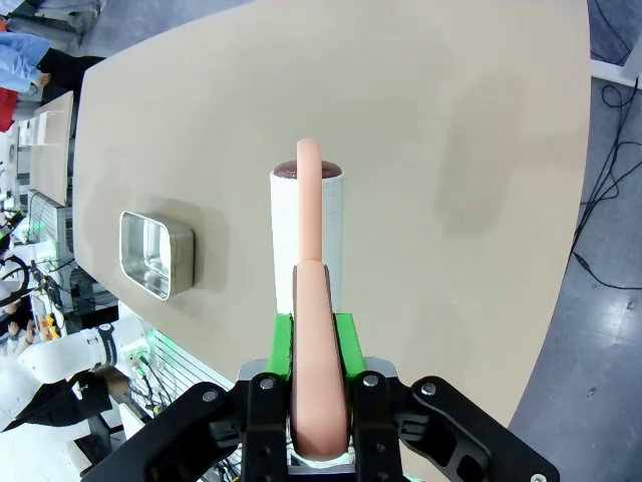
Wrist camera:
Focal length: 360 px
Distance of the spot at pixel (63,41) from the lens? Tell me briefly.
In camera coordinates, the spot at pixel (63,41) has a depth of 120.1 inches.
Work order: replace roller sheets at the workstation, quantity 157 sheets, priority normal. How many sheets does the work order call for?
157 sheets
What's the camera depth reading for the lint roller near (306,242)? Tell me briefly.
The range from the camera to the lint roller near (306,242) is 6.8 inches.
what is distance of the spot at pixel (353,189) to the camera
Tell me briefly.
The spot at pixel (353,189) is at a depth of 15.9 inches.
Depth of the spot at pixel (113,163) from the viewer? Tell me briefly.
The spot at pixel (113,163) sits 28.9 inches from the camera.
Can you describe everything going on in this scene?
A black gripper with green tips holds a white roller by its pink handle over a beige tabletop, where a shiny metal container also sits. Around the table are a grey floor with black cables, a white robot arm, and a busy workspace with people partly in view.
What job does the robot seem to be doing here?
Handling a roller, perhaps to clean the table
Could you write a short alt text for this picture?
A gripper with green fingertips holds a pink-handled roller above a beige table.
